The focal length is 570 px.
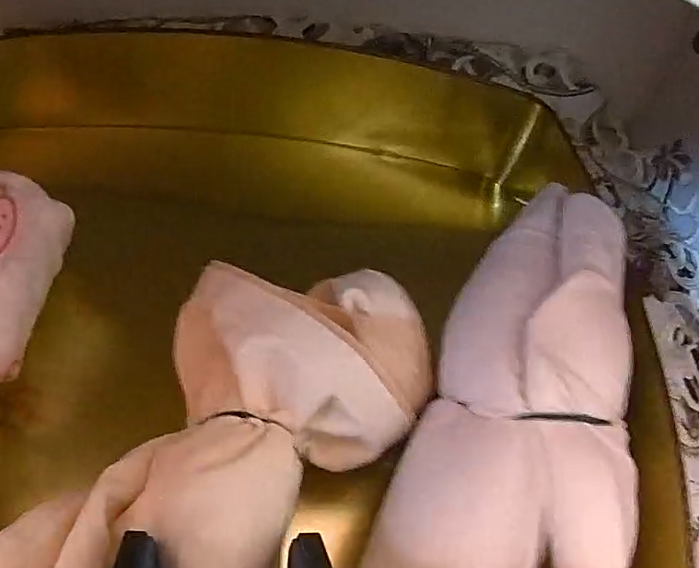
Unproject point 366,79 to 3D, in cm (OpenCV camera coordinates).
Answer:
(1.1, -8.7, 23.3)

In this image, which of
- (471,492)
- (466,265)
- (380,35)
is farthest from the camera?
(380,35)

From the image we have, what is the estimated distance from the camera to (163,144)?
0.246m

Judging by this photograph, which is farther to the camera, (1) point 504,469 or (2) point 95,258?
(2) point 95,258

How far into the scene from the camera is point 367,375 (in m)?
0.131

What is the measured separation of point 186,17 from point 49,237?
0.197 metres

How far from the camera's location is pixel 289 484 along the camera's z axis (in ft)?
0.392

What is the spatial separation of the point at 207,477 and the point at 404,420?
0.165ft

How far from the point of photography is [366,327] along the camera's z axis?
0.141 m

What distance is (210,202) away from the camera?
0.231 meters

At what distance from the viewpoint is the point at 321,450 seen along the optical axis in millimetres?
130

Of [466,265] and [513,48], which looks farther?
[513,48]

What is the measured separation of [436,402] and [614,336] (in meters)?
0.052

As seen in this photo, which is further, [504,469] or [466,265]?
[466,265]

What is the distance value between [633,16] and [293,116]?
0.727 ft

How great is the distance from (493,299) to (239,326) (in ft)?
0.217

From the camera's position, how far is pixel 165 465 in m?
0.114

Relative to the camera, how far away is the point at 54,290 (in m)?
0.193

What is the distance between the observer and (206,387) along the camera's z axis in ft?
0.429

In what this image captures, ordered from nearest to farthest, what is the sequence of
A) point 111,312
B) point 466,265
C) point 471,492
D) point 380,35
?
point 471,492
point 111,312
point 466,265
point 380,35

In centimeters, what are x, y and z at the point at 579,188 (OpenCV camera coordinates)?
(9.5, -4.1, 21.6)

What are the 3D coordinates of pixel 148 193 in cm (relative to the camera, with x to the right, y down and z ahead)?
(-8.3, -4.0, 22.9)
